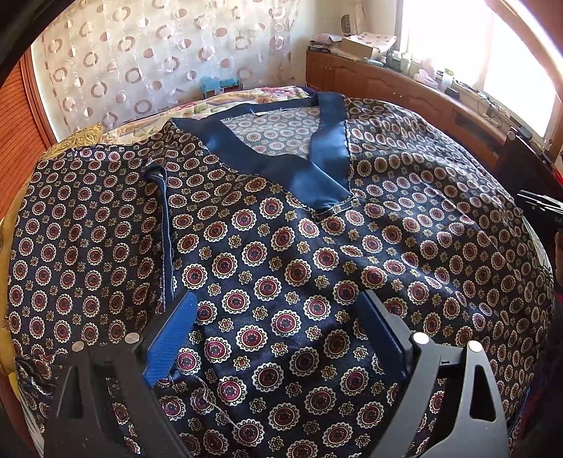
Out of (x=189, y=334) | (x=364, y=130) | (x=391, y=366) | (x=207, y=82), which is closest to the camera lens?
(x=391, y=366)

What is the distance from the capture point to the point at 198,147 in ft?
0.637

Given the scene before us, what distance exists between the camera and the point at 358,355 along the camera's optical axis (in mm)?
94

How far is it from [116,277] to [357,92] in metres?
1.783

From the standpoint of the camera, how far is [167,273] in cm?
11.8

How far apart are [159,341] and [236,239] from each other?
0.079 m

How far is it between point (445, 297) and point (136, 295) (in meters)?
0.194

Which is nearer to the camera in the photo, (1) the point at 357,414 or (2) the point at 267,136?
(1) the point at 357,414

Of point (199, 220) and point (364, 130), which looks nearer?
point (199, 220)

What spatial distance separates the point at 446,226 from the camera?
0.454 ft

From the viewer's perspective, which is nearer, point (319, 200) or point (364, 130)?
point (319, 200)

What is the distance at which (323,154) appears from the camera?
0.175 metres

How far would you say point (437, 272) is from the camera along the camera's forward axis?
121 mm

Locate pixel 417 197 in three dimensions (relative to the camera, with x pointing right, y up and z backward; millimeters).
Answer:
(125, 36, -161)

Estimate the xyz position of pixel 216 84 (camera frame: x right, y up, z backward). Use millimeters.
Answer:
(-471, 1227, -1379)

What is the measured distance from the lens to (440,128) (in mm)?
867

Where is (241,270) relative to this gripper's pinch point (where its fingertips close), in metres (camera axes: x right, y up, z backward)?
(-0.019, 0.016, 0.008)

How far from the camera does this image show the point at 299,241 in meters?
0.133

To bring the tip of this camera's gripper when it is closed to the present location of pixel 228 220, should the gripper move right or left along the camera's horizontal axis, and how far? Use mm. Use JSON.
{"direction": "left", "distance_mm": 31}

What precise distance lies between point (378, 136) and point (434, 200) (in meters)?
0.094

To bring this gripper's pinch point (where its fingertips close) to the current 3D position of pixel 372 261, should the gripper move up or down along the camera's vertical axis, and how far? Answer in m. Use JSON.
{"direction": "up", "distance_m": 0.020}

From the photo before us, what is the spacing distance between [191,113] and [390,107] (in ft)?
3.094

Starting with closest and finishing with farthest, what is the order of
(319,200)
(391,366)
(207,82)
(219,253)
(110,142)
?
(391,366) → (219,253) → (319,200) → (110,142) → (207,82)

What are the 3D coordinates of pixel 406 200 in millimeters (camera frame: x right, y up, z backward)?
(110, 31, -158)

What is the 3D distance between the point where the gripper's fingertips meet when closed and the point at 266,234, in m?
0.037

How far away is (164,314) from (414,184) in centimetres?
21.7

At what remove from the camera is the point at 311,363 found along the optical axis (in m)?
0.093
